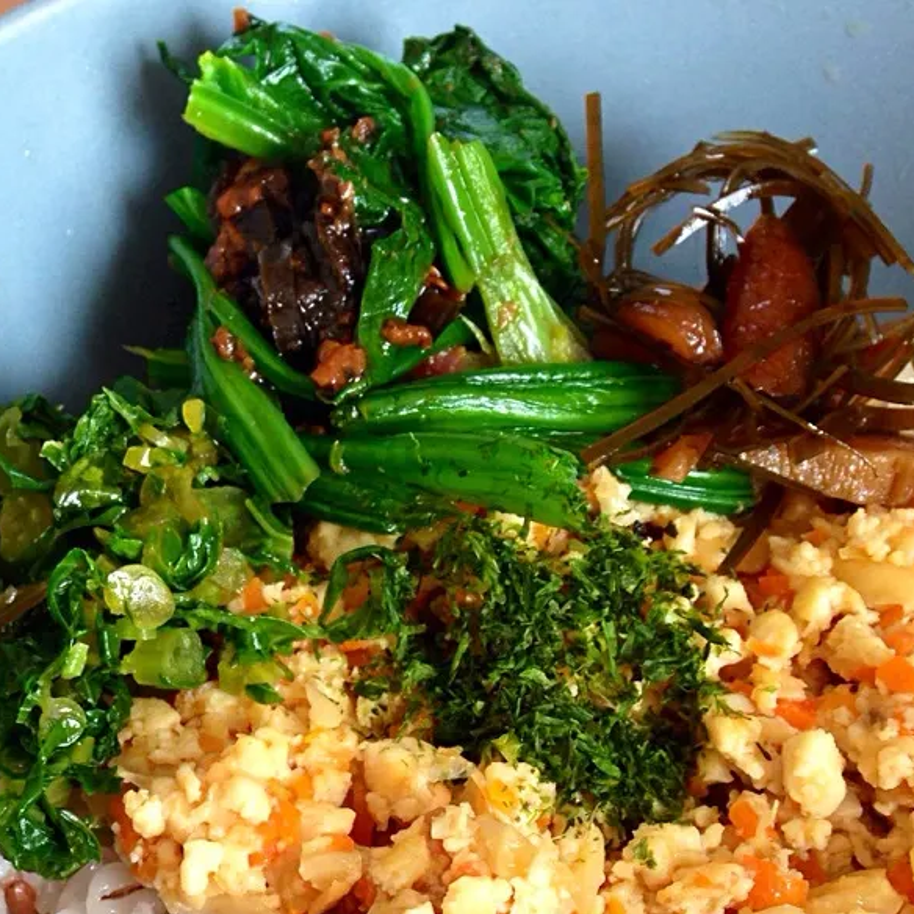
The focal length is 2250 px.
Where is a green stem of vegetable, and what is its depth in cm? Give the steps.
Position in the image: (515, 401)
Edges: (337, 413), (675, 392)
Size in pixels = sqrt((675 - 337)^2 + (413 - 392)^2) = 339 px
True size: about 4.2 cm
Distance from the camera = focal length * true size / size in pixels = 2250 * 4.2 / 339 = 27.9 cm
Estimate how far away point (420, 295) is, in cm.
28.0
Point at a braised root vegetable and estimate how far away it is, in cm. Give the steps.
Position in the image: (772, 307)
Edges: (769, 215), (777, 395)
Size in pixels = sqrt((777 - 769)^2 + (395 - 215)^2) = 180 px
True size: about 2.2 cm
Distance from the camera = focal length * true size / size in pixels = 2250 * 2.2 / 180 = 27.5 cm
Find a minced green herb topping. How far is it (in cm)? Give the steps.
Position in the image: (561, 662)
Edges: (379, 590), (701, 741)
Size in pixels = sqrt((701 - 379)^2 + (741 - 590)^2) = 356 px
True size: about 4.2 cm
Distance from the camera = focal length * true size / size in pixels = 2250 * 4.2 / 356 = 26.5 cm
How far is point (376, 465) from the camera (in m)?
0.27
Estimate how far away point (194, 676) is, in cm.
26.4
